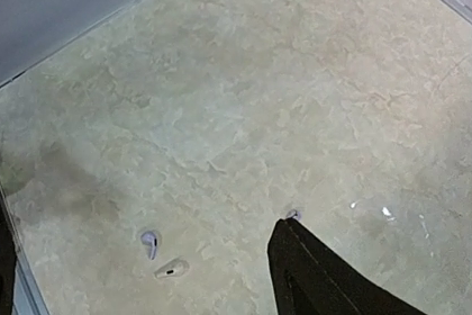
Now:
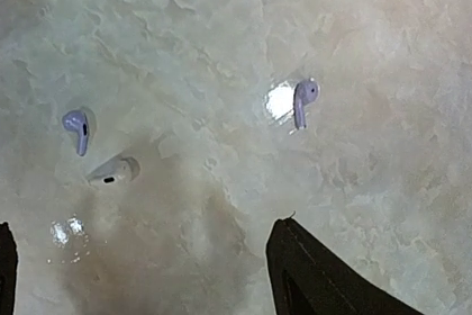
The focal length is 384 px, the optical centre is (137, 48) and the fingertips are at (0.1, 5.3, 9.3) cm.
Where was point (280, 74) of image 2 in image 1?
[277, 207]
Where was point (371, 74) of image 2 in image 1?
[336, 203]
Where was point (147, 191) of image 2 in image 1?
[193, 281]
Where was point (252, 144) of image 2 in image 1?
[260, 250]
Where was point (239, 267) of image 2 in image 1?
out of view
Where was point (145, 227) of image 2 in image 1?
[190, 303]
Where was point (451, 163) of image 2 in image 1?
[398, 255]
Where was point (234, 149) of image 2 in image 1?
[248, 253]
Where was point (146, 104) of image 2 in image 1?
[194, 227]
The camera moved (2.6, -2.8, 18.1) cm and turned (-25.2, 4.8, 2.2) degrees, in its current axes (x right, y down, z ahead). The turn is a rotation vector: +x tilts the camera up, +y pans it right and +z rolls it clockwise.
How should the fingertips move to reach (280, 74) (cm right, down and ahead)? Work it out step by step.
In image 1: (277, 207)
Lens distortion: too large to triangulate
Depth by eye ≈ 25.1 cm
Right of the camera ≈ 9.8 cm
Down from the camera ≈ 1.8 cm
Offset = (right, down, depth) − fingertips = (9.8, 1.8, 25.1) − (0.1, 5.3, 9.3) = (9.7, -3.5, 15.8) cm
Is that point where the fingertips would close? no
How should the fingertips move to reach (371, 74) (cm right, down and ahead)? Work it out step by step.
In image 1: (336, 203)
Lens distortion: too large to triangulate
Depth by eye ≈ 23.5 cm
Right of the camera ≈ 16.4 cm
Down from the camera ≈ 1.9 cm
Offset = (right, down, depth) − fingertips = (16.4, 1.9, 23.5) − (0.1, 5.3, 9.3) = (16.3, -3.4, 14.2) cm
Is that point where the fingertips would close? no
